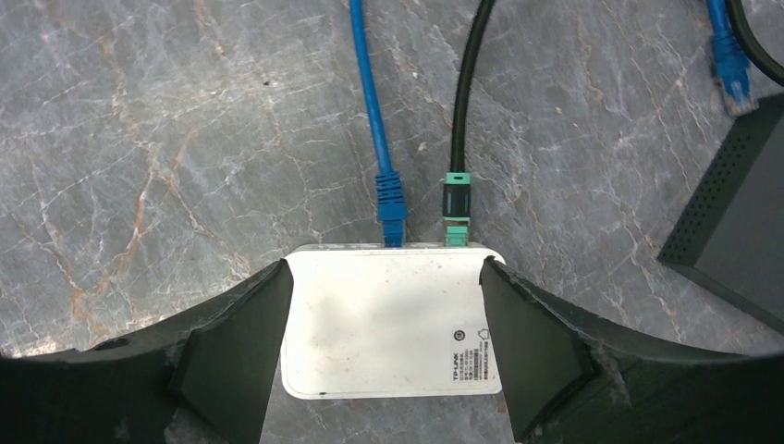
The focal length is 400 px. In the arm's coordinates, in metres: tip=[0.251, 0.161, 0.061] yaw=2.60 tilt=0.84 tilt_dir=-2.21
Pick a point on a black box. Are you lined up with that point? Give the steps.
Black box: at (722, 250)
Where the gripper would land, going straight down: (379, 257)
Gap right in the image: about 0.169 m
Gap up in the image: about 0.001 m
Image right, in the arm's axes = (cos(yaw), sin(yaw)) = (cos(2.60), sin(2.60)) = (-0.857, 0.516)
Image up, in the arm's axes = (-sin(yaw), cos(yaw)) = (-0.516, -0.857)
Move = gap right * image right + gap up * image up = 0.169 * (-0.857, 0.516) + 0.001 * (-0.516, -0.857) = (-0.145, 0.086) m
Goal = tip + move = (0.251, 0.161) + (-0.145, 0.086) = (0.106, 0.247) m
Distance to move = sqrt((-0.145)^2 + 0.086^2) = 0.169 m
Lined up (within 0.02 m)? 0.169 >= 0.02, so no
